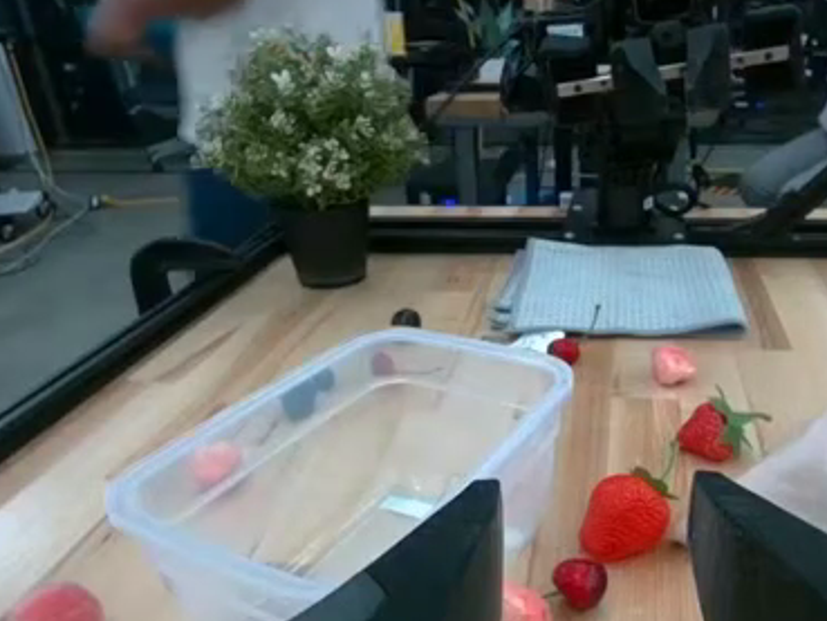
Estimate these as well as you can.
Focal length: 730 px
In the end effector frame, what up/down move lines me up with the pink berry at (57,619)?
13.3 centimeters down
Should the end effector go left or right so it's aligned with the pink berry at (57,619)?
Left
